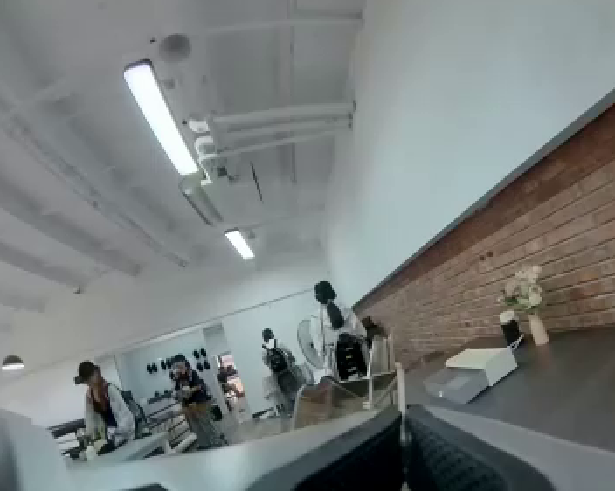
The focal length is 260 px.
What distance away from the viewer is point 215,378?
17.880 ft

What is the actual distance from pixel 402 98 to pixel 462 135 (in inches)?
21.60

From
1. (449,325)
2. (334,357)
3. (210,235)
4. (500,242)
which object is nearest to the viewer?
(500,242)

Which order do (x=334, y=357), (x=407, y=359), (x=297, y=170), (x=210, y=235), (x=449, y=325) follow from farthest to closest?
(x=210, y=235) > (x=297, y=170) > (x=407, y=359) > (x=334, y=357) > (x=449, y=325)

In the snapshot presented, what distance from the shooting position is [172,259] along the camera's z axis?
5063 mm

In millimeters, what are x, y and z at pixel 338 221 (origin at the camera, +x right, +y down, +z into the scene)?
(401, -334, 3605)

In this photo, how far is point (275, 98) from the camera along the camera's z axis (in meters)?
2.394

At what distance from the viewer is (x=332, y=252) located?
4640mm

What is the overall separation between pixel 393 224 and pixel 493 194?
3.182 ft

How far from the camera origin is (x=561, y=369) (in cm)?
44.8

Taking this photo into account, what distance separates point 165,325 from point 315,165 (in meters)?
4.384

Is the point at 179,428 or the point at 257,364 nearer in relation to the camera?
the point at 179,428

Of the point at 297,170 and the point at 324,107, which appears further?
the point at 297,170

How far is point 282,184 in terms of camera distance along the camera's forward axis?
11.671 feet

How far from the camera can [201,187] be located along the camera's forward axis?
2655mm

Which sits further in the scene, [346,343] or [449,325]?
[346,343]

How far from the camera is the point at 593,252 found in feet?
1.754

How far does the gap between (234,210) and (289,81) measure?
1.638 m

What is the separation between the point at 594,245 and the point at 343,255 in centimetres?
339.0

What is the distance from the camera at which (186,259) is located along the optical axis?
5.308 m

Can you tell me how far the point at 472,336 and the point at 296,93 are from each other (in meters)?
2.389

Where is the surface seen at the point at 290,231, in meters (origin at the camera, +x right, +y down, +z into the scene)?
(-0.307, -0.258, 5.059)

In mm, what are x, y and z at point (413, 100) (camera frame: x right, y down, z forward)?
(505, -790, 1253)
